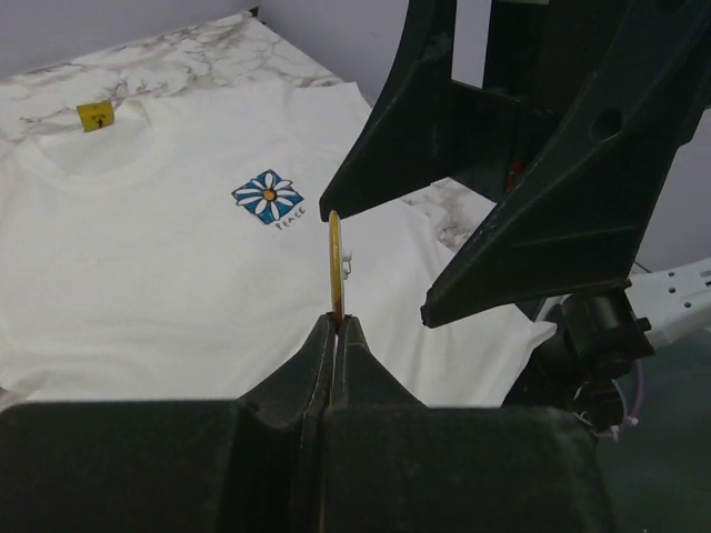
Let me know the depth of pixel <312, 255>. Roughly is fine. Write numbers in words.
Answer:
Fifty-four centimetres.
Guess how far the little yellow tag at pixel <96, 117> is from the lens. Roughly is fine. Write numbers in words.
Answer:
Fifty-four centimetres.
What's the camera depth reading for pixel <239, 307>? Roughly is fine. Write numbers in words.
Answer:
Forty-eight centimetres.
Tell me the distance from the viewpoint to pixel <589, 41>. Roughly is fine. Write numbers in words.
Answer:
Fifteen centimetres.
